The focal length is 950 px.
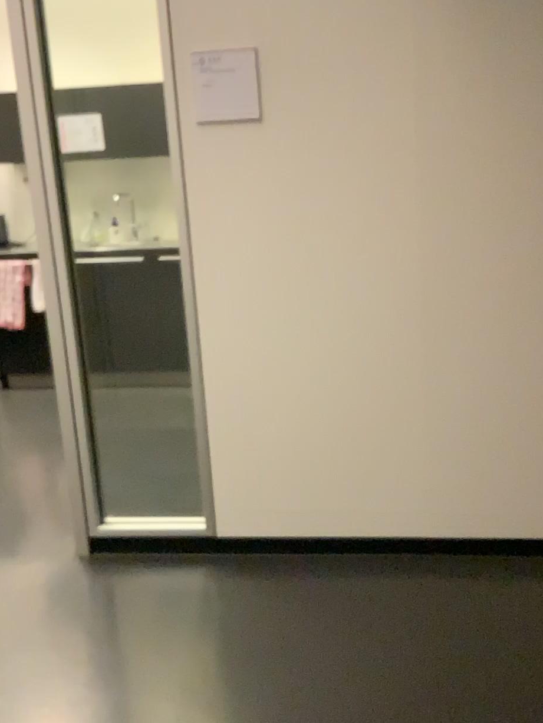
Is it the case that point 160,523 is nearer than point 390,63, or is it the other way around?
point 390,63

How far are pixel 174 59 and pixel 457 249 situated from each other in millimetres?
1075

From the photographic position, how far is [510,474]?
3143 millimetres

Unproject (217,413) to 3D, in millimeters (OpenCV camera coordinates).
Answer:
(-182, 177, 3272)

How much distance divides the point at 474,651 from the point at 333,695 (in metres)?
0.45

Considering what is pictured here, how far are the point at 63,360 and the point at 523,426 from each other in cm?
158

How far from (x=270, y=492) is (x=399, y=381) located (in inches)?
23.8

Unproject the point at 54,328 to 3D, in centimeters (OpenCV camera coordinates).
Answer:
(-74, -11, 330)

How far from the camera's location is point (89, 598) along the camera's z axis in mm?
3115

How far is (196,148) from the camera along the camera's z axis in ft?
10.2

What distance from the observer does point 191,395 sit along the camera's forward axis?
3289 mm

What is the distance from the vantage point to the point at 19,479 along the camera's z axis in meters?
4.54

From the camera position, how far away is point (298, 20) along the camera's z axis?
2.96m

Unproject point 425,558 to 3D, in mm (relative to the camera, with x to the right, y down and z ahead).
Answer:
(537, 688, 3270)

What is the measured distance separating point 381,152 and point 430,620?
1.45 metres

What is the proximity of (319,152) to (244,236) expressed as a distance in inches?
14.4

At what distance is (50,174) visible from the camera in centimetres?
322

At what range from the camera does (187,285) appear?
3177mm

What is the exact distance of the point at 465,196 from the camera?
9.74 feet
